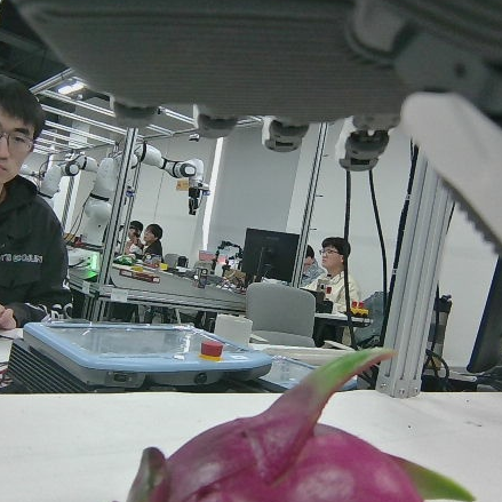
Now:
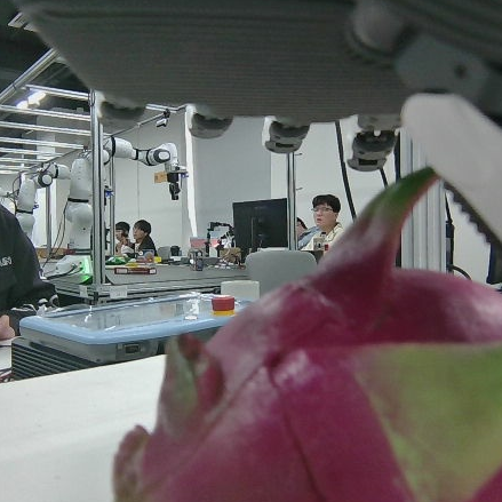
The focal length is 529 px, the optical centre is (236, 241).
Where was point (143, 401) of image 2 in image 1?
[122, 441]
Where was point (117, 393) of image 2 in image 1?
[99, 427]
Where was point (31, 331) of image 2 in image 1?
[33, 337]
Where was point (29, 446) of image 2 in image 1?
[18, 467]
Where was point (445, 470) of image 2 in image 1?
out of view
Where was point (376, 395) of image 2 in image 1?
out of view
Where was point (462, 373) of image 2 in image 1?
out of view
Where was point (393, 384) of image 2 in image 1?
out of view
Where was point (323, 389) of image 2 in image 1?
out of view
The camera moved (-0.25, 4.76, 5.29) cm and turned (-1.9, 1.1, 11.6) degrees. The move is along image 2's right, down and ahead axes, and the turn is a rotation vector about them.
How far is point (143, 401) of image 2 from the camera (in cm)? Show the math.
In image 1: (122, 441)
Lens distortion: small
With the camera's turn undone = (122, 441) rotated by (1.9, -1.1, -11.6) degrees = (153, 442)
Parallax in y = 442 - 401 = 41 px
Pixels from centre = 442 - 241 = 201 px
Depth = (focal length * move down - pixels from centre * move ahead) / parallax = (529 * 4.76 - 201 * 5.29) / 41 = (2518.04 - 1063.29) / 41 = 1454.75 / 41 = 35.5 cm
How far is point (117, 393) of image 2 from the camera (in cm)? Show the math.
In image 1: (99, 427)
Lens distortion: small
With the camera's turn undone = (99, 427) rotated by (1.9, -1.1, -11.6) degrees = (128, 433)
Parallax in y = 433 - 393 = 40 px
Pixels from centre = 433 - 241 = 192 px
Depth = (focal length * move down - pixels from centre * move ahead) / parallax = (529 * 4.76 - 192 * 5.29) / 40 = (2518.04 - 1015.68) / 40 = 1502.36 / 40 = 37.6 cm
